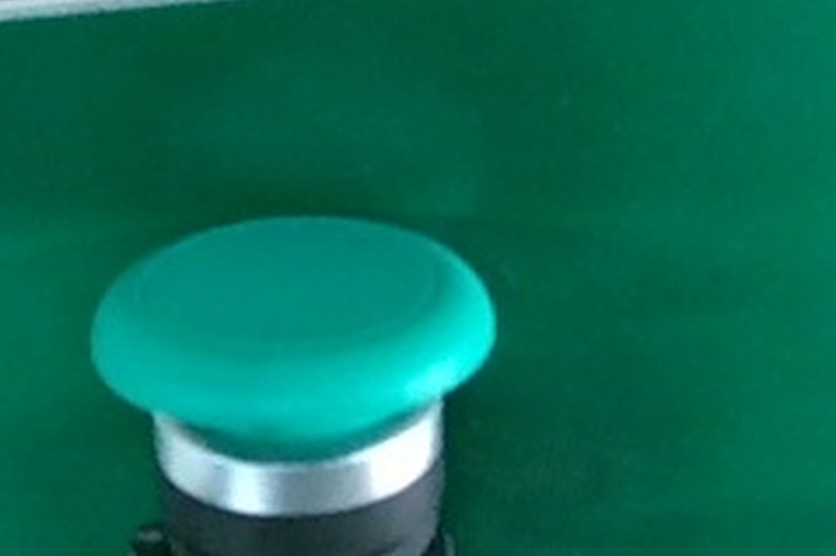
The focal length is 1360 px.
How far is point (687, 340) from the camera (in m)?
0.150
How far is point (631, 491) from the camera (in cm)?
15.5
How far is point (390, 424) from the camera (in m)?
0.131
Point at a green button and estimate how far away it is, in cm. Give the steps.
Location: (292, 337)
Edge pixels: (92, 349), (490, 323)
Size in pixels = sqrt((490 - 92)**2 + (349 - 323)**2) = 399 px
True size ~ 3.9 cm
Distance from the camera = focal length * true size / size in pixels = 1360 * 3.9 / 399 = 13.3 cm
